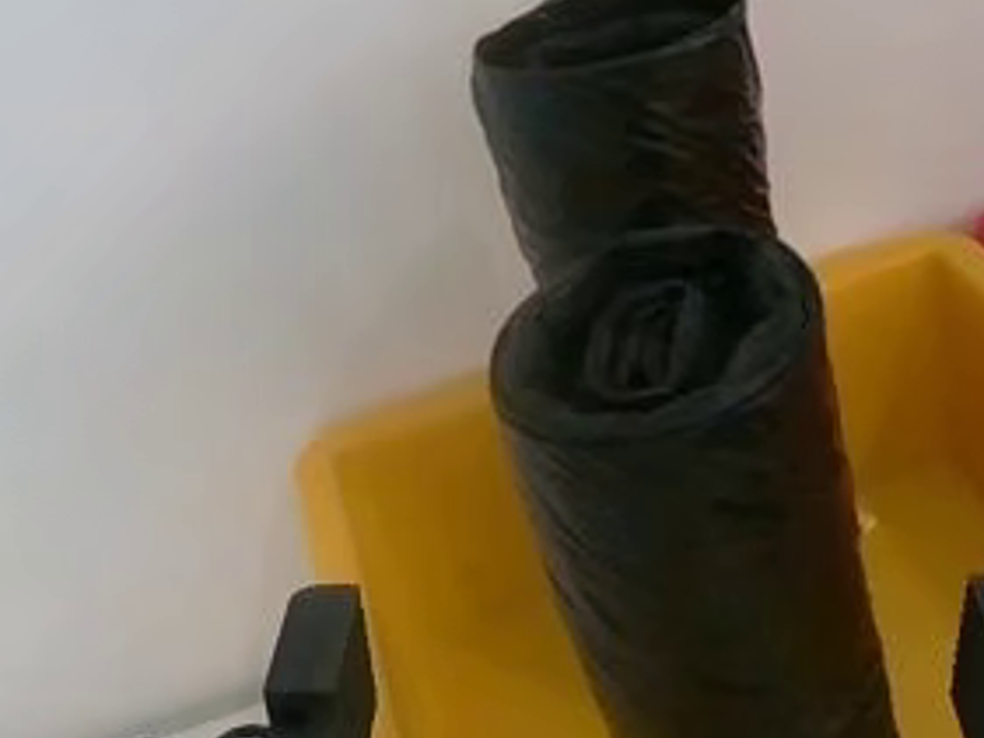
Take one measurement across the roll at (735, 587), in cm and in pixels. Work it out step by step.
True span ~ 4.1 cm
Edges: (565, 619), (858, 565)
Span in the image = sqrt((858 - 565)**2 + (619 - 565)**2) = 298 px
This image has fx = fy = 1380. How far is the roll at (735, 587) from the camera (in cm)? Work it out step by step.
Depth = focal length * true span / span in the image = 1380 * 4.1 / 298 = 19.0 cm
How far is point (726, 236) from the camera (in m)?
0.187
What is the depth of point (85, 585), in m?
0.367
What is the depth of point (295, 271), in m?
0.331
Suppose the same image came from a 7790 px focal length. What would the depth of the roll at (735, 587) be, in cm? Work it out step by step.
Depth = focal length * true span / span in the image = 7790 * 4.1 / 298 = 107.2 cm
